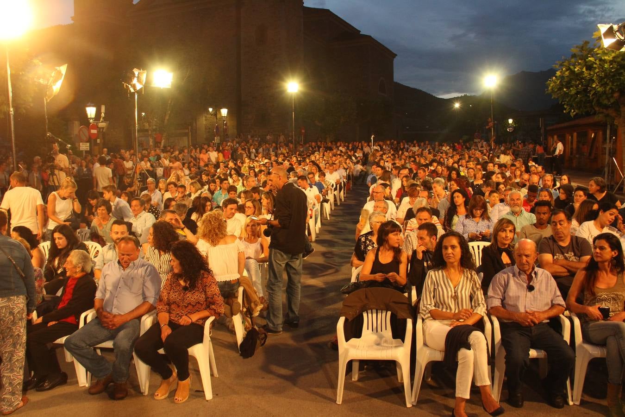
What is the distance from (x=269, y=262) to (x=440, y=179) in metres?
4.25

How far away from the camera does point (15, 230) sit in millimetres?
6094

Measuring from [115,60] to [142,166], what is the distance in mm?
23722

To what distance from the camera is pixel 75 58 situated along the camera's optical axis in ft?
129

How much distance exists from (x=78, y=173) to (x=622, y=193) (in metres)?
16.7

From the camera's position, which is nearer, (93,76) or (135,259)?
(135,259)

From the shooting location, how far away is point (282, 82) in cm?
3888

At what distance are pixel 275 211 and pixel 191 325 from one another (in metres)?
1.82

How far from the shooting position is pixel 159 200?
10.1m

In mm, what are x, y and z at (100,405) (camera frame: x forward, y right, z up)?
(4418, -1704, -1585)

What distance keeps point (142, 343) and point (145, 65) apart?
38.2 meters

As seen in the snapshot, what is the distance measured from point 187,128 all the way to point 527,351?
3478 centimetres

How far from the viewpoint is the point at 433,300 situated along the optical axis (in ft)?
15.2

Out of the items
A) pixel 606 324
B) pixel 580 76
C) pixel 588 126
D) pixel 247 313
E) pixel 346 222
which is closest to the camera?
pixel 606 324

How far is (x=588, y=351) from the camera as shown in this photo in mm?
4352

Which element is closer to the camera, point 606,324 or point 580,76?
point 606,324

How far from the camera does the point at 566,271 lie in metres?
5.30

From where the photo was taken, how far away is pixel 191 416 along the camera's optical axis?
164 inches

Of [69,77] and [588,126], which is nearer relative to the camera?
[588,126]

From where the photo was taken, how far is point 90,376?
4.88m

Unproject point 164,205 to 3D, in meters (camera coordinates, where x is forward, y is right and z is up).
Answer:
(9.41, -2.54, 0.04)

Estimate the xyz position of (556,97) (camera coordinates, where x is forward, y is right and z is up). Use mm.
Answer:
(11516, 5121, 2315)

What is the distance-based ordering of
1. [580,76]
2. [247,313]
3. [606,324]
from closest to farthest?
[606,324] < [247,313] < [580,76]
